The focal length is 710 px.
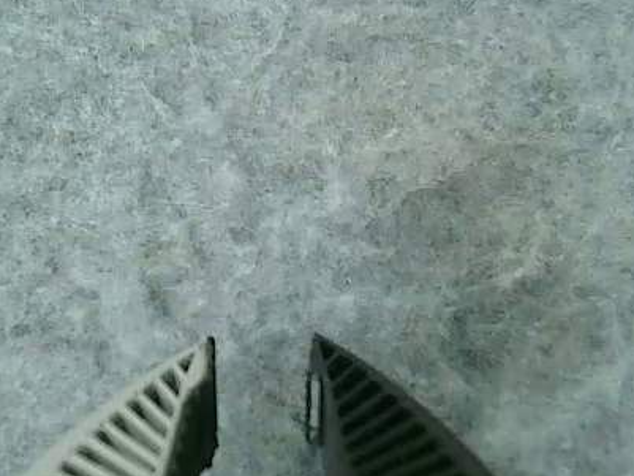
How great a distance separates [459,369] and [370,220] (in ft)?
0.138

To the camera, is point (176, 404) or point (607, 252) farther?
point (607, 252)

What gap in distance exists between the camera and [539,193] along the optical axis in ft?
0.594

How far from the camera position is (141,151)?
7.10 inches

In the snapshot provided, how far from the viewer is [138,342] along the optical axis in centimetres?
16.4

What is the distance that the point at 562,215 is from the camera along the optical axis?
178 millimetres

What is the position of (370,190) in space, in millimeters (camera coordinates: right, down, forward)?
(14, -12, 180)

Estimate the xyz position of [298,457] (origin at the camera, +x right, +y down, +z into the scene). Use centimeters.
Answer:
(-0.4, 4.8, 15.5)

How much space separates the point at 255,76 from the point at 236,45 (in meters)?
0.011

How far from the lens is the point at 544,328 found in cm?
16.8

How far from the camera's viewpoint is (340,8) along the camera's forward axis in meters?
0.198

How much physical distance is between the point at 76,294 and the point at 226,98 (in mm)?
63

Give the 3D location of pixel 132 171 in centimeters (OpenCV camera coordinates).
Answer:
(-4.6, -1.7, 17.8)

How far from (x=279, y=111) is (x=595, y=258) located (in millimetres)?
87

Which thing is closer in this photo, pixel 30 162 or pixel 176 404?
pixel 176 404

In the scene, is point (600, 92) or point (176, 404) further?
point (600, 92)

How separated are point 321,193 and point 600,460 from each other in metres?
0.089

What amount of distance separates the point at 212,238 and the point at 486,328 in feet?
0.226

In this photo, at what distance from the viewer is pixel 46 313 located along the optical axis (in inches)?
6.48

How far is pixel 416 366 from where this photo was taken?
6.53 inches

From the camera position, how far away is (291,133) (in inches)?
7.26
